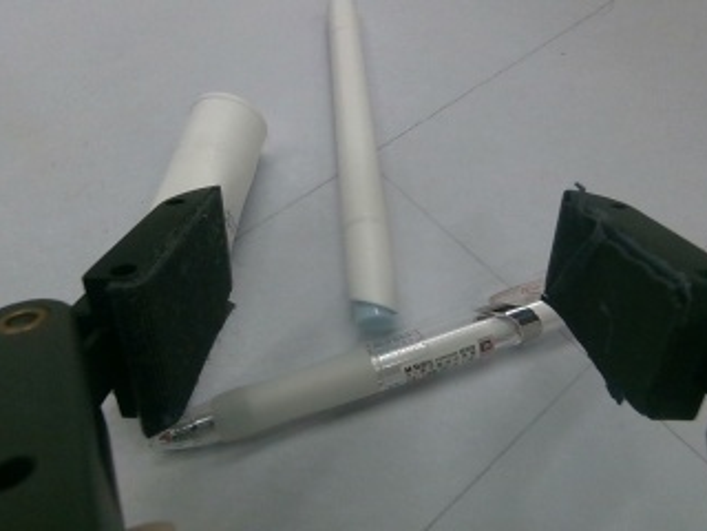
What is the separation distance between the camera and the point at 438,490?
0.355 ft

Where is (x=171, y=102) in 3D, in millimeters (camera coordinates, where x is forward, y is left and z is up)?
(180, 68, 61)

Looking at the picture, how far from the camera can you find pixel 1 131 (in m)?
0.17

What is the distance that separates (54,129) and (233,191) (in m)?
0.09

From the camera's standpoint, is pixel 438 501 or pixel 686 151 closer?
pixel 438 501

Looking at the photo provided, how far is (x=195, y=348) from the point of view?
0.299 feet

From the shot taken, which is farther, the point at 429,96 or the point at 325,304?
the point at 429,96

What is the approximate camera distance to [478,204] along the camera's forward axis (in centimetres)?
14.9

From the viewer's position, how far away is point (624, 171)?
15.4 cm

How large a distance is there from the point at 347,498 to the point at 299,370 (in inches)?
1.22

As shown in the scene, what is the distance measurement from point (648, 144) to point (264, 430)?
152mm

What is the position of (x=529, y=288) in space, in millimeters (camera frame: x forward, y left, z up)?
(126, -46, -6)

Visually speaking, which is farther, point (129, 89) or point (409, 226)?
point (129, 89)

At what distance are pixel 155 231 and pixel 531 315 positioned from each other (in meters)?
0.09

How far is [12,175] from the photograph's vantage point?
163mm

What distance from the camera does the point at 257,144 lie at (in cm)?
14.9

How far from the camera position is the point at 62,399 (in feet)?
0.19
